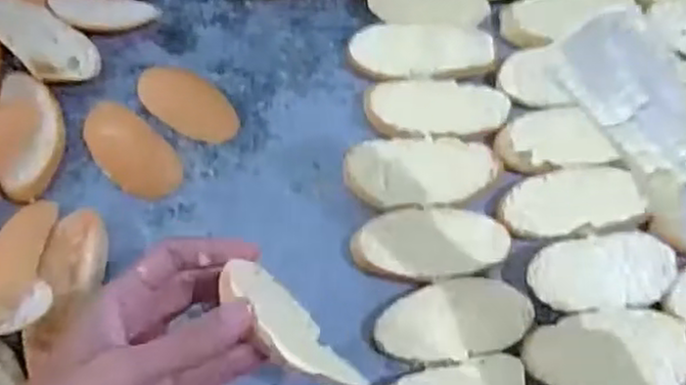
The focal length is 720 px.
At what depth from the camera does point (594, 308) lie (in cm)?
41.2

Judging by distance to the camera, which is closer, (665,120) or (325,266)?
(665,120)

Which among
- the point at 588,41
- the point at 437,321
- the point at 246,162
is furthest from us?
the point at 246,162

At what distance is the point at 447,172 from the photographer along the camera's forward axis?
43.6 cm

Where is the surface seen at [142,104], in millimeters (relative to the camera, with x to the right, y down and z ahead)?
(-130, -58, 467)

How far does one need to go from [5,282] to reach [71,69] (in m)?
0.14

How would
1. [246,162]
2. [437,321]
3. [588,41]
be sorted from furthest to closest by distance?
[246,162]
[437,321]
[588,41]

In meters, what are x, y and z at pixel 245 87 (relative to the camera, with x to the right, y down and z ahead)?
(-0.065, -0.070, 0.475)

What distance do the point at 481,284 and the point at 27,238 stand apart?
10.21 inches

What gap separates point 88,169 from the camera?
45.6cm

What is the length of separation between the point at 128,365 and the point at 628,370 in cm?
26.1

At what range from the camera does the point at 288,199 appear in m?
0.45

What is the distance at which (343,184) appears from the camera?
454 mm

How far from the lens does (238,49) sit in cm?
48.6

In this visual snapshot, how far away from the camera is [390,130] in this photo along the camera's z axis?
1.467 feet

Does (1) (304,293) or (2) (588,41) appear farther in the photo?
(1) (304,293)

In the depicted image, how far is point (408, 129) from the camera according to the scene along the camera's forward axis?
1.465 ft

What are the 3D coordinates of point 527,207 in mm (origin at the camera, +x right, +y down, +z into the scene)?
(111, 8, 432)

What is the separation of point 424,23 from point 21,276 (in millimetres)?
289

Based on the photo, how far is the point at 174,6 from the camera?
0.49 meters

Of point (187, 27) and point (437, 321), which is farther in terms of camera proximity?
point (187, 27)

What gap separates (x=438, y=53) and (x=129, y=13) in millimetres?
213

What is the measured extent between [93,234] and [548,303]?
0.27 metres
